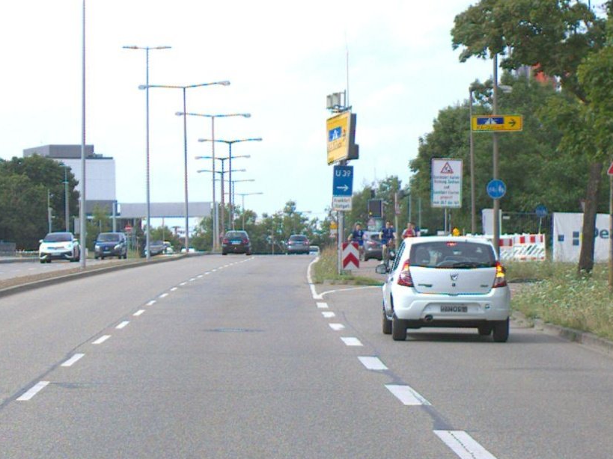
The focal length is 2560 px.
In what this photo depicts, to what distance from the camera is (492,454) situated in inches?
720

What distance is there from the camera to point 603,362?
101ft

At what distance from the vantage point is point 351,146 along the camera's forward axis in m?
76.8

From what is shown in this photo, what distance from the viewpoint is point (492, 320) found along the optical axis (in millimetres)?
37029

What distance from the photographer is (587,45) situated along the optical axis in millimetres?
56537

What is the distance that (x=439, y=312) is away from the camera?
1426 inches

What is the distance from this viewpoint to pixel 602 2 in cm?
5644

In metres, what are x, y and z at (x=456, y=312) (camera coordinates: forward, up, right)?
(36.22, -1.16, 2.11)

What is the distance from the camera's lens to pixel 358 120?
250ft

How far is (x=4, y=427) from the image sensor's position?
19790 millimetres
